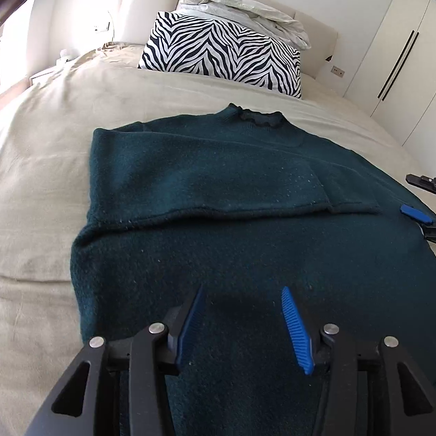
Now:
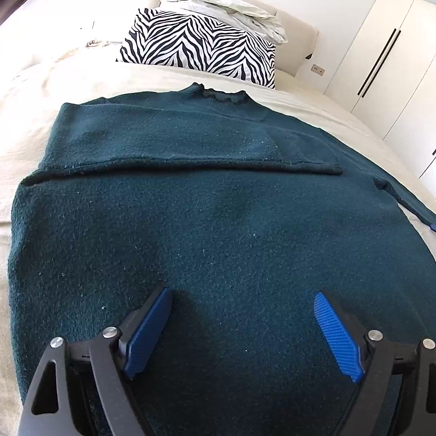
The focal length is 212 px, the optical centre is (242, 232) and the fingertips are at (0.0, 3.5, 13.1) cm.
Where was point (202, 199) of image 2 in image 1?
[265, 253]
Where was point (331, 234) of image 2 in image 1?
[370, 281]
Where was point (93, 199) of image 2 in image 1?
[160, 257]
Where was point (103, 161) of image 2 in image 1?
[161, 213]
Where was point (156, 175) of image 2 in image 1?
[216, 226]
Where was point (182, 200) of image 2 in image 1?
[247, 254]
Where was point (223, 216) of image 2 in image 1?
[284, 270]
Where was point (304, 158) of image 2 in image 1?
[346, 198]
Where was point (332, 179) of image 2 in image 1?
[370, 218]
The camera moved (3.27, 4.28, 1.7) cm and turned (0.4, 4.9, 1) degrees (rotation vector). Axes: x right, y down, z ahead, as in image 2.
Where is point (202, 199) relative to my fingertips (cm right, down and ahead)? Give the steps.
Match in image 1: (265, 253)
Lens distortion: small
With the camera's turn undone = (265, 253) rotated by (-0.4, -4.9, -1) degrees = (247, 254)
Shift in y = 254 - 199 = 55 px
Pixels from centre = 254 - 232 = 22 px
Depth = (focal length × move down - pixels from centre × move ahead) / shift = (212 × 4.28 - 22 × 1.7) / 55 = (907.36 - 37.4) / 55 = 869.96 / 55 = 15.8 cm
Right of the camera = (x - centre x) × depth / focal length = (202 - 242) × 15.8 / 212 = -3.0 cm
Down from the camera = (y - centre y) × depth / focal length = (199 - 232) × 15.8 / 212 = -2.5 cm
From the fingertips = (right, down, depth) - fingertips = (-3.0, -2.5, 15.8) - (0.0, 3.5, 13.1) = (-3.0, -6.0, 2.7) cm
Is that point where the fingertips would close? no
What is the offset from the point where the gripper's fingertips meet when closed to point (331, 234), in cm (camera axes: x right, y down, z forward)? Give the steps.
Match in image 1: (370, 281)
Lens distortion: too large to triangulate
Depth by eye ≈ 17.7 cm
Right of the camera ≈ 7.9 cm
Down from the camera ≈ 0.2 cm
From the fingertips = (right, down, depth) - fingertips = (7.9, 0.2, 17.7) - (0.0, 3.5, 13.1) = (7.9, -3.3, 4.6) cm
Is that point where the fingertips would close? no
